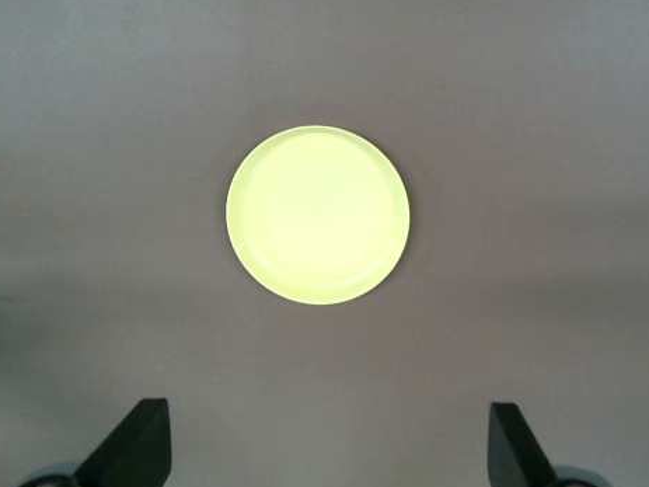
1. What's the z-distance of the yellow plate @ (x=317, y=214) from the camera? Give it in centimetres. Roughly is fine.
Its depth is about 56cm.
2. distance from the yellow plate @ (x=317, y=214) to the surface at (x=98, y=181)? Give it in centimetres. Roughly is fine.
They're about 23cm apart.
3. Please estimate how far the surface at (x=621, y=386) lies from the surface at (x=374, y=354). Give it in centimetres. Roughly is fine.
Looks like 28cm.
